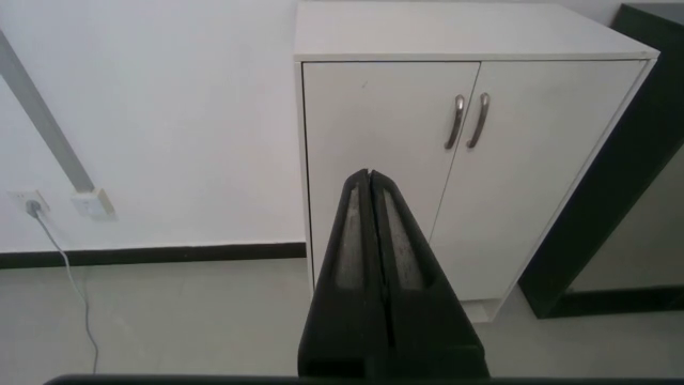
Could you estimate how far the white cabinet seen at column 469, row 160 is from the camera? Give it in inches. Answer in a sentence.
The distance between the lens and the white cabinet seen at column 469, row 160 is 26.2in.
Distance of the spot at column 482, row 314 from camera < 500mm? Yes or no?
No
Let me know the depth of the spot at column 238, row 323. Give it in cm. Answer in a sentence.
The range from the camera to the spot at column 238, row 323 is 109.8cm.
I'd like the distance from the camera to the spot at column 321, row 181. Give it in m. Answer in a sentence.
From the lens, the spot at column 321, row 181 is about 0.655m away.
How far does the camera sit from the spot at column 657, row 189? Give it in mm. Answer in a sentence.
From the viewpoint of this photo, the spot at column 657, row 189 is 755mm away.
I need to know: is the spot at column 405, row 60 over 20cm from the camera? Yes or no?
Yes
